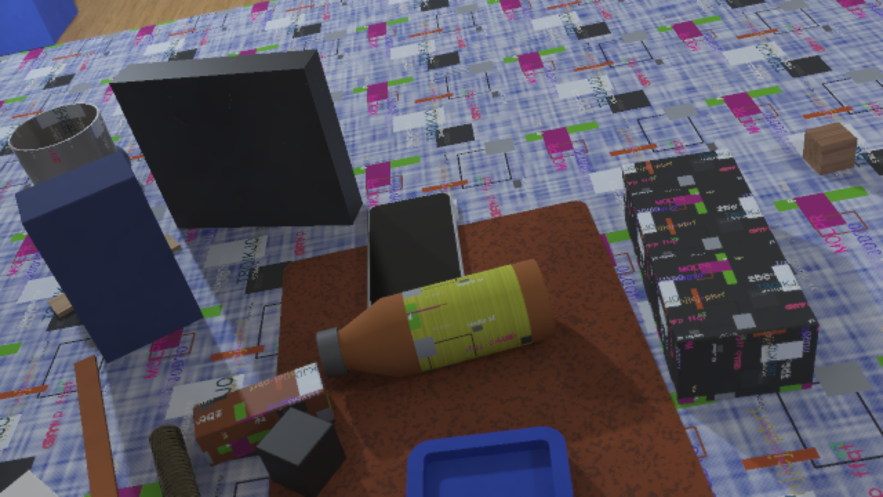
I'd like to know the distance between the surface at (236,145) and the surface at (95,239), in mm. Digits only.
143
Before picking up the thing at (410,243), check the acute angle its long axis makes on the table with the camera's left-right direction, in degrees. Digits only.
86
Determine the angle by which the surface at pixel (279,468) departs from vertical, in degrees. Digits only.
0
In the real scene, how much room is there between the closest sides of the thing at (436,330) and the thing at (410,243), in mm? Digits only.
10
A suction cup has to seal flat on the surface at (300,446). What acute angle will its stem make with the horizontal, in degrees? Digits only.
90
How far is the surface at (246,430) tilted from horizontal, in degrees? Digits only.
90
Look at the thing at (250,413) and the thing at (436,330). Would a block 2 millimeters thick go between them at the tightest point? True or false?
True.
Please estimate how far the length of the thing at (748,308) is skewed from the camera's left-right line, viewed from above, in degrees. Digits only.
90
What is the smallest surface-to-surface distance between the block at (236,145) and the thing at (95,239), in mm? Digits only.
76
